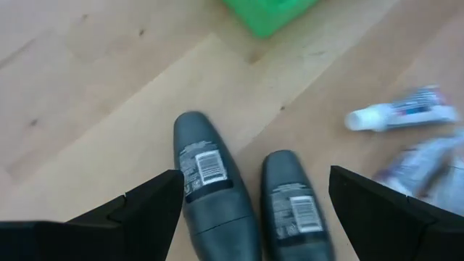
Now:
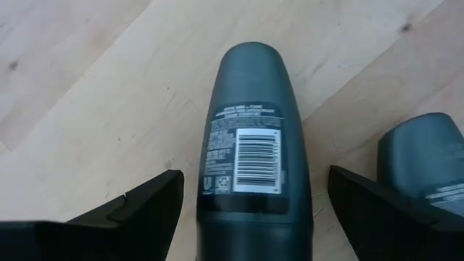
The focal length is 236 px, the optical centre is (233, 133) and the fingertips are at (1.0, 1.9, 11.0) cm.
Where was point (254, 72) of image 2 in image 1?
[194, 126]
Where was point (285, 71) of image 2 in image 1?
[210, 124]
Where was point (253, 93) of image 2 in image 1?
[198, 136]
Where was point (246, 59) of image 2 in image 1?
[188, 119]
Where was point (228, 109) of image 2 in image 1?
[187, 147]
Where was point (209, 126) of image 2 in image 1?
[178, 159]
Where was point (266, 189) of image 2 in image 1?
[219, 178]
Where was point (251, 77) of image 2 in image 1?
[194, 128]
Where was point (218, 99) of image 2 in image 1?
[179, 144]
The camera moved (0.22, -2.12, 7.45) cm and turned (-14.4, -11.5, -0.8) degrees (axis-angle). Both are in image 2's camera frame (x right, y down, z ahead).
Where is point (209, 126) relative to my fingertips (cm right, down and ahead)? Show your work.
Same point in image 1: (178, 159)
Lens distortion: small
Corrected for the turn = (178, 159) rotated by (14.4, 11.5, 0.8) degrees = (227, 99)
Parallax in y = 99 - 126 = -27 px
Pixels from centre = 99 - 133 = -34 px
Depth = (focal length × move down - pixels from centre × move ahead) / parallax = (236 × (-2.12) - (-34) × 7.45) / (-27) = (-500.32 - (-253.3)) / (-27) = -247.02 / (-27) = 9.1 cm
Right of the camera = (x - centre x) × depth / focal length = (209 - 233) × 9.1 / 236 = -0.9 cm
Down from the camera = (y - centre y) × depth / focal length = (126 - 133) × 9.1 / 236 = -0.3 cm
From the fingertips = (right, down, depth) - fingertips = (-0.9, -0.3, 9.1) - (1.0, 1.9, 11.0) = (-1.9, -2.2, -1.9) cm
Would the fingertips close on that exact spot? no
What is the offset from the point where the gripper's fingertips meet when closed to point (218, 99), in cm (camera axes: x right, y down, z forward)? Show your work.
Same point in image 1: (179, 144)
Lens distortion: small
Corrected for the turn = (179, 144) rotated by (14.4, 11.5, 0.8) degrees = (227, 84)
Parallax in y = 84 - 99 = -15 px
Pixels from centre = 84 - 133 = -49 px
Depth = (focal length × move down - pixels from centre × move ahead) / parallax = (236 × (-2.12) - (-49) × 7.45) / (-15) = (-500.32 - (-365.05)) / (-15) = -135.27 / (-15) = 9.0 cm
Right of the camera = (x - centre x) × depth / focal length = (218 - 233) × 9.0 / 236 = -0.6 cm
Down from the camera = (y - centre y) × depth / focal length = (99 - 133) × 9.0 / 236 = -1.3 cm
From the fingertips = (right, down, depth) - fingertips = (-0.6, -1.3, 9.0) - (1.0, 1.9, 11.0) = (-1.6, -3.2, -2.0) cm
Would the fingertips close on that exact spot? no
